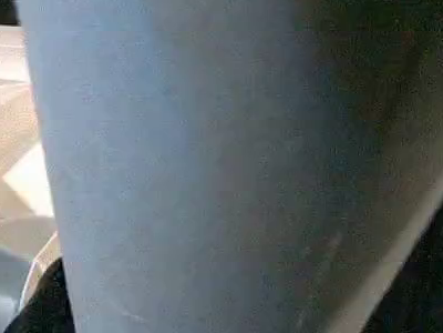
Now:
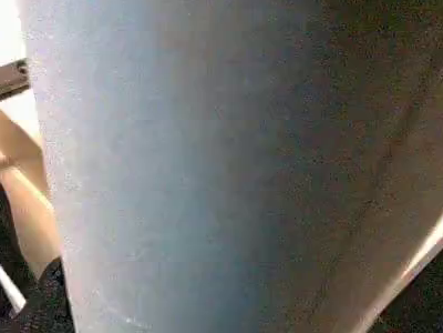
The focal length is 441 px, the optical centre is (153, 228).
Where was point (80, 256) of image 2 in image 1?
on the gripper
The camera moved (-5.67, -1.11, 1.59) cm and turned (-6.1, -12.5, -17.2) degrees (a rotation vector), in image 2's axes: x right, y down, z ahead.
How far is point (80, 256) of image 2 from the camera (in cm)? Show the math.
Same point in image 1: it moves with the camera, so can't triangulate
Depth ≈ 5.9 cm
